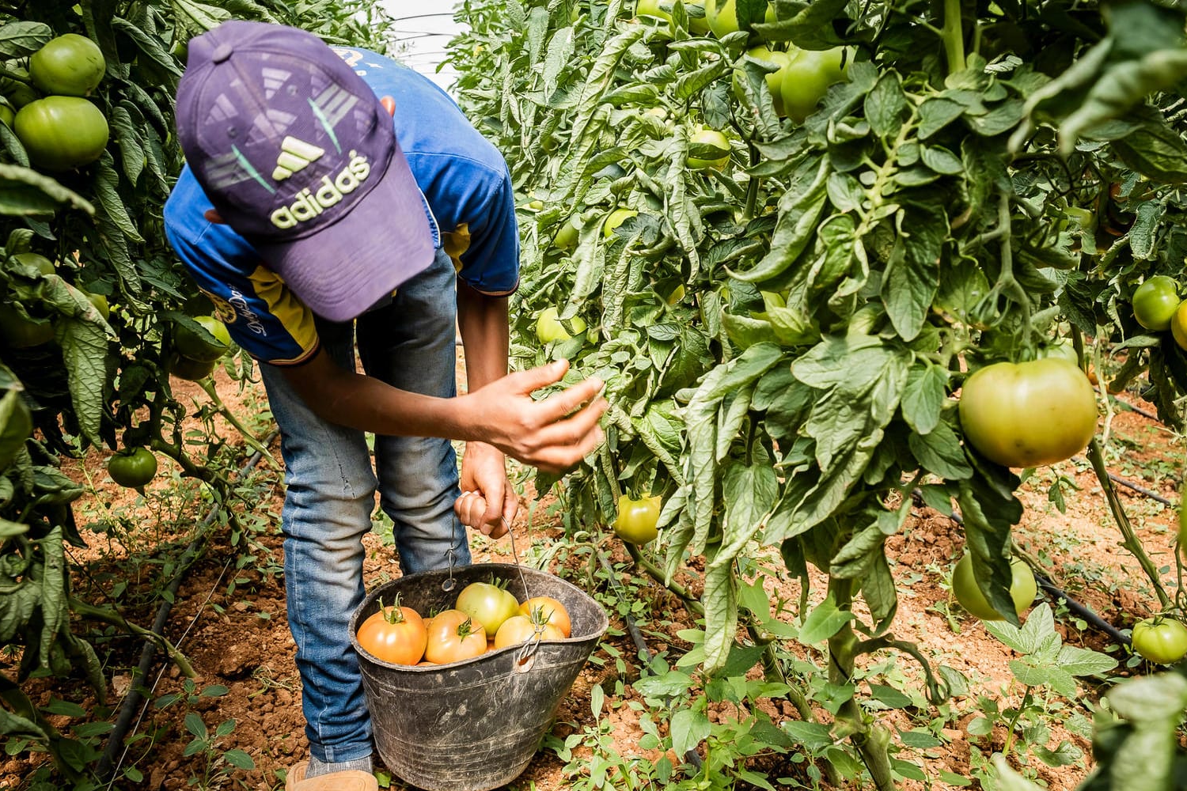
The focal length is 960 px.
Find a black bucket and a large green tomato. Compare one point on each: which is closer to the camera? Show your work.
Black bucket: pixel (479, 690), depth ≈ 112.1 cm
Large green tomato: pixel (1029, 412), depth ≈ 62.2 cm
Comparison: 62.2 < 112.1
Closer to the camera: large green tomato
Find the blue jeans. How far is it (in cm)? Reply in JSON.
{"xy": [352, 493], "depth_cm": 124.5}
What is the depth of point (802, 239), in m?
0.696
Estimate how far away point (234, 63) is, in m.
0.896
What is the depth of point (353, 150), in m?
0.925
